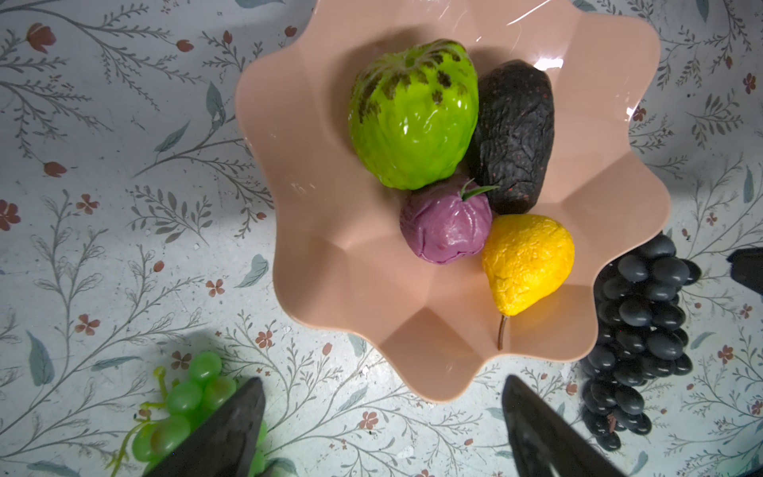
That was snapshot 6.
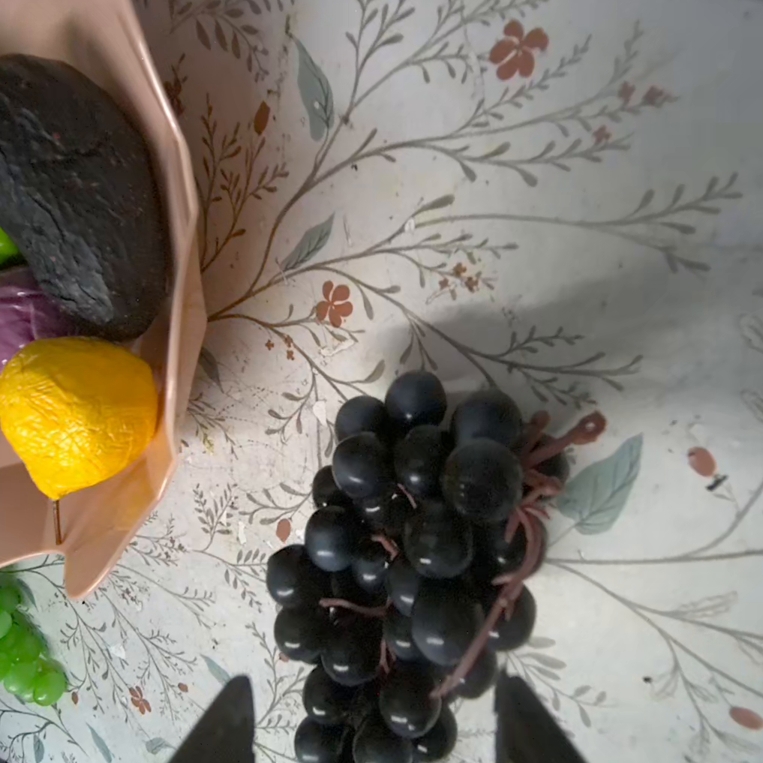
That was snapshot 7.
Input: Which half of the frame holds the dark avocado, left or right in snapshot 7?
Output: left
